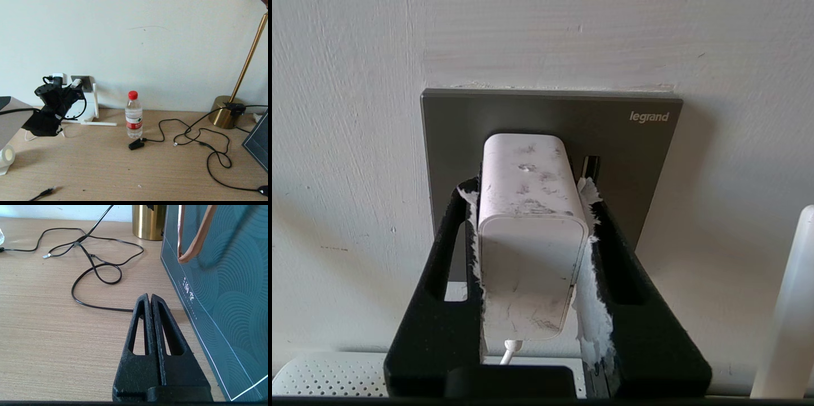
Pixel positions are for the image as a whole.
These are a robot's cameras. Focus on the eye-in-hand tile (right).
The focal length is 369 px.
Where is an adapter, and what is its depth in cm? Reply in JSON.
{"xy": [528, 225], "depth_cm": 9.9}
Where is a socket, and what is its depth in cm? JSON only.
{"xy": [638, 170], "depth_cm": 14.6}
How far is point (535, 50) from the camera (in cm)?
12.9
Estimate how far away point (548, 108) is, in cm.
13.2
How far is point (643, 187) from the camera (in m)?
0.15
